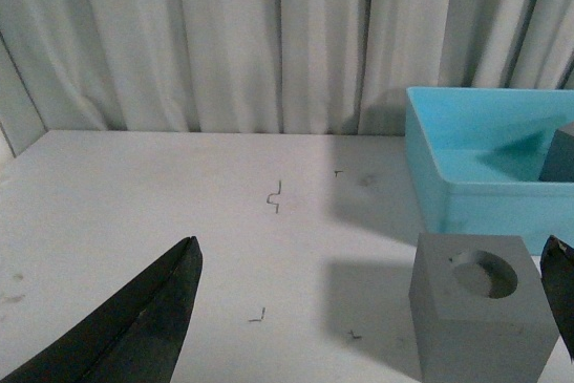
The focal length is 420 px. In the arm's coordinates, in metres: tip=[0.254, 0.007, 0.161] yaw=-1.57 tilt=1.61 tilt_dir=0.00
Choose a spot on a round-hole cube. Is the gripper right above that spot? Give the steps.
Round-hole cube: pixel (480, 320)
Going straight down, the gripper lands: below the image
Gap right in the image ≈ 0.106 m
Gap up in the image ≈ 0.120 m
Image right, in the arm's axes = (cos(yaw), sin(yaw)) = (cos(-1.57), sin(-1.57)) = (0.001, -1.000)
Image up, in the arm's axes = (-sin(yaw), cos(yaw)) = (1.000, 0.001)
Move = gap right * image right + gap up * image up = 0.106 * (0.001, -1.000) + 0.120 * (1.000, 0.001) = (0.120, -0.106) m
Goal = tip + move = (0.254, 0.007) + (0.120, -0.106) = (0.374, -0.099) m
Distance to move = sqrt(0.120^2 + (-0.106)^2) = 0.160 m
Lined up (within 0.02 m)? 0.160 >= 0.02, so no
